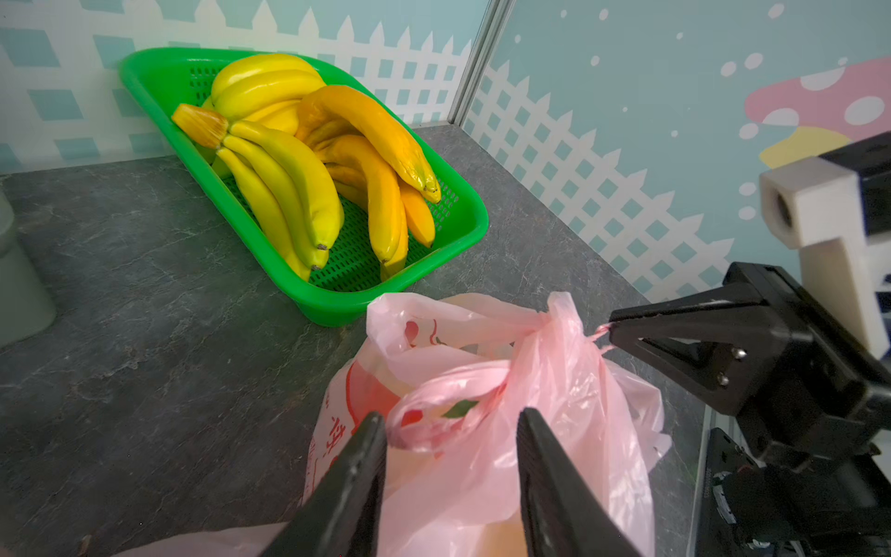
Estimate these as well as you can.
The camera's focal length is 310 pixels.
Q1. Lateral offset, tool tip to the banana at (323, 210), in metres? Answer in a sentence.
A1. The arm's lateral step to align the jaws with the banana at (323, 210) is 0.120m left.

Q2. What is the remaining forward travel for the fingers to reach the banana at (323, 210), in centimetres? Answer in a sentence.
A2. Counting only the direction the gripper points, the banana at (323, 210) is ahead of the jaw tips by 22.5cm.

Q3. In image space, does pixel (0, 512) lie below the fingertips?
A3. Yes.

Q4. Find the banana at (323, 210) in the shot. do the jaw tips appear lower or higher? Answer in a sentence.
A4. In the shot, the jaw tips appear lower than the banana at (323, 210).

